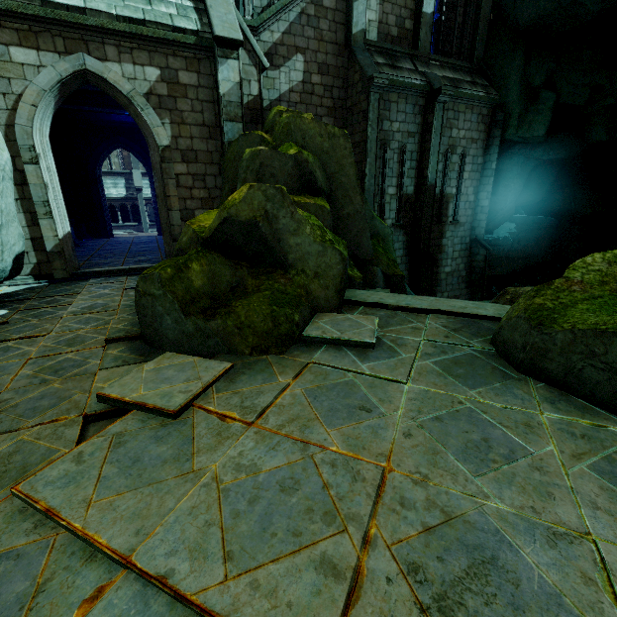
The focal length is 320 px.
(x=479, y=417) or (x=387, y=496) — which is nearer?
(x=387, y=496)

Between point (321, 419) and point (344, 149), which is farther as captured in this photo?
point (344, 149)

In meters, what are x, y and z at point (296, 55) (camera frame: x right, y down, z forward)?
(-0.43, -8.85, 11.22)

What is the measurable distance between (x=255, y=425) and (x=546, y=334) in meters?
3.23

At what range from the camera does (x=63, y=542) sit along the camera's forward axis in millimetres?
1948

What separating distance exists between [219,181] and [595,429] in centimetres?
1028

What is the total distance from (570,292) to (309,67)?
38.8 ft

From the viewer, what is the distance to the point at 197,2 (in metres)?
8.97

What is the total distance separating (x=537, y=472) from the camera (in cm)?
239

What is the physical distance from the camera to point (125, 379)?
3.48 m

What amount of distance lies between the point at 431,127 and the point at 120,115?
15.4 metres

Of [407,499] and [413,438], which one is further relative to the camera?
[413,438]

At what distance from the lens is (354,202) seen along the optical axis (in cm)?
851

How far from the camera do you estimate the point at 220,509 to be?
6.79ft

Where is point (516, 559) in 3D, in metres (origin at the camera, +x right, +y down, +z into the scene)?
(1.18, 1.43, 1.80)

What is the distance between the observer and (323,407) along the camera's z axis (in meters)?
3.17

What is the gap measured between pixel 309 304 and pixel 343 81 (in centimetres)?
1117

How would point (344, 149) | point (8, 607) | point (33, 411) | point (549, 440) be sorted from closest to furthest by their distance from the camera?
1. point (8, 607)
2. point (549, 440)
3. point (33, 411)
4. point (344, 149)

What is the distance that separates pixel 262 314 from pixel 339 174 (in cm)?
549

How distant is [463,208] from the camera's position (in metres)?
15.4

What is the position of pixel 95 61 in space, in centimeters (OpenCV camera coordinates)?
(-531, -613, 792)

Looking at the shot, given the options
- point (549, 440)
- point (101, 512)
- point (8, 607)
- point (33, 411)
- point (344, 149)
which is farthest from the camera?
point (344, 149)

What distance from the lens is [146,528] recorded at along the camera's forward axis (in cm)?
197
